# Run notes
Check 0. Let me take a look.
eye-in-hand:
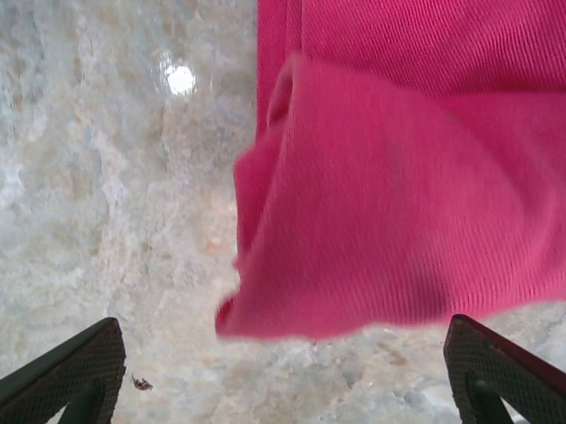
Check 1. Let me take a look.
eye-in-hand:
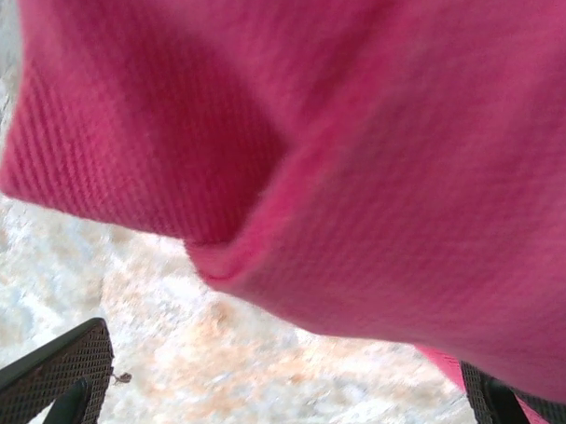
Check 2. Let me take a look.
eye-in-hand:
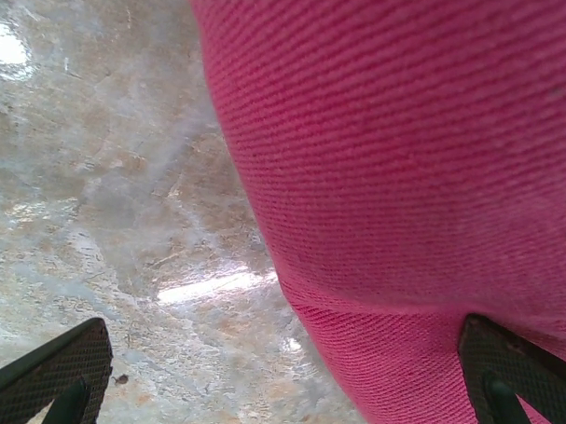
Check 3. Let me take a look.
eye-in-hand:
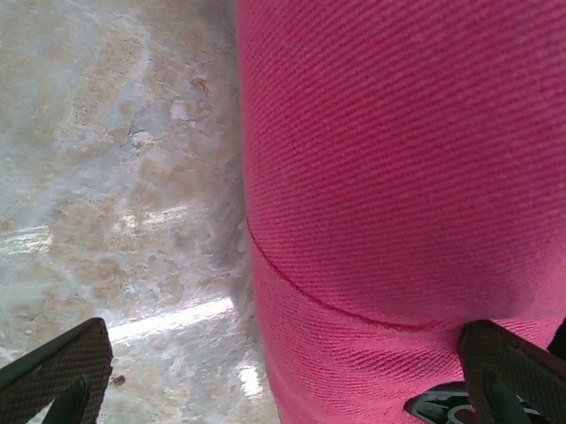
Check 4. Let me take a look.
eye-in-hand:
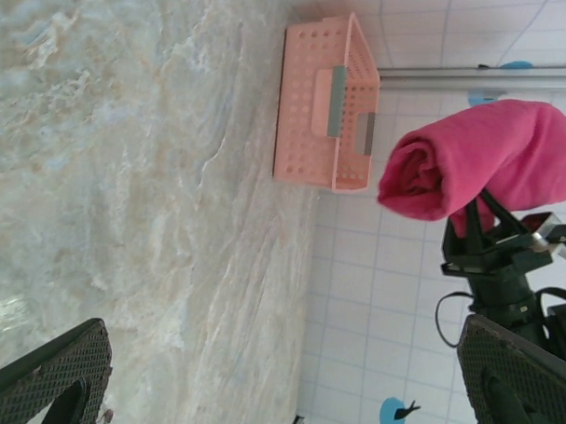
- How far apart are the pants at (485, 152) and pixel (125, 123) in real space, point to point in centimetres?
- Approx. 30.4 centimetres
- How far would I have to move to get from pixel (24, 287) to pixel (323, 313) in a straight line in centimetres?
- Approx. 63.2 centimetres
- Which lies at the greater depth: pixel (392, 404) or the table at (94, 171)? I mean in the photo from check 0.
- Pixel (392, 404)
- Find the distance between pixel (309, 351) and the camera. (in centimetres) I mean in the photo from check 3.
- Approx. 10.8 centimetres
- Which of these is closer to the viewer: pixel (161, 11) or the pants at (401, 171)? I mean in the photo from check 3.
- The pants at (401, 171)
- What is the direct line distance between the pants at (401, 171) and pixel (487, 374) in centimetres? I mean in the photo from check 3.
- Approx. 5.2 centimetres
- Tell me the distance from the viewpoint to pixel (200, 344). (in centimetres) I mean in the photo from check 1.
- Approx. 18.5 centimetres
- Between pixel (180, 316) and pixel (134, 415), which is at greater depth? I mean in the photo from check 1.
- Pixel (134, 415)
